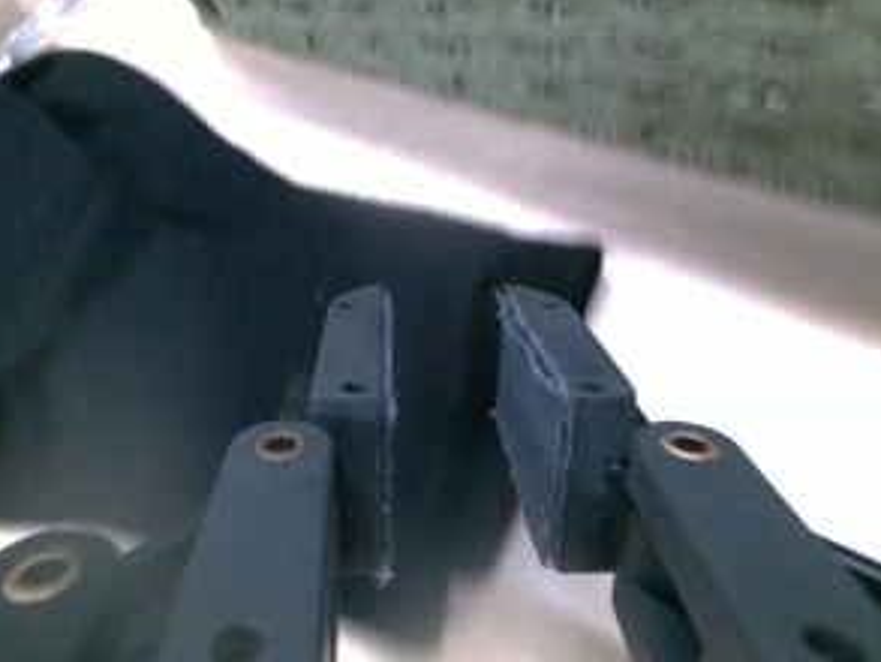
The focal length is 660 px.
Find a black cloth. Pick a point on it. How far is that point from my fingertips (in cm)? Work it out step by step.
Where the fingertips would meet: at (438, 336), depth ≈ 11.2 cm
Black cloth: at (109, 272), depth ≈ 18.1 cm
Forward = object depth - fingertip depth = 18.1 - 11.2 = 6.9 cm
Right of the fingertips ≈ -8.6 cm
Down from the fingertips ≈ -1.4 cm
Straight-line distance = √(forward² + right² + down²) = √(6.9² + (-8.6)² + (-1.4)²) = 11.1 cm
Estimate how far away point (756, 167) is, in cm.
13.6
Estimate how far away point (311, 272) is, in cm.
16.5
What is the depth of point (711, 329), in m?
0.129
